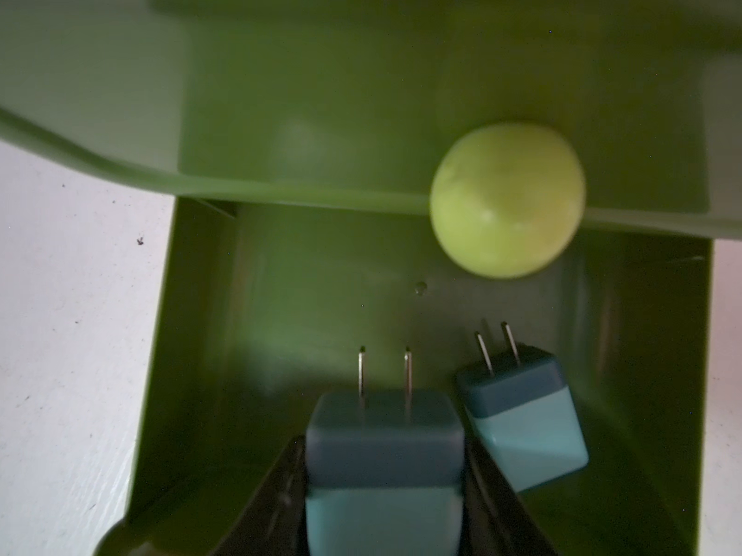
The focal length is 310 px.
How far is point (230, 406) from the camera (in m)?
0.151
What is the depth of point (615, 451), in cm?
14.0
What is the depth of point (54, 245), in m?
0.164
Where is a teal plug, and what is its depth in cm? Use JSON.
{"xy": [512, 387], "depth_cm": 12.6}
